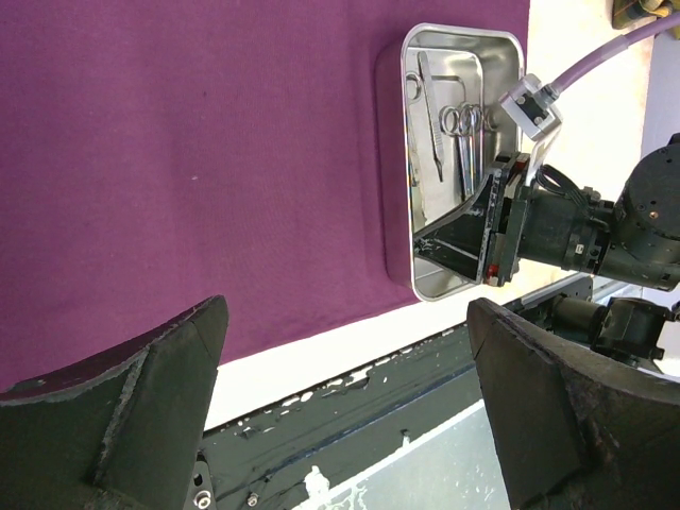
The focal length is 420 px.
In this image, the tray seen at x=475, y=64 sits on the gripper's right.
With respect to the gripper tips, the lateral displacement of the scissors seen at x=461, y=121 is 4.6 inches to the right.
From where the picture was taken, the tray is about 16.9 inches away.
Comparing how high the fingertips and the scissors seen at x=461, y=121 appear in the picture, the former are lower.
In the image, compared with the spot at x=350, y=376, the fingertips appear higher.
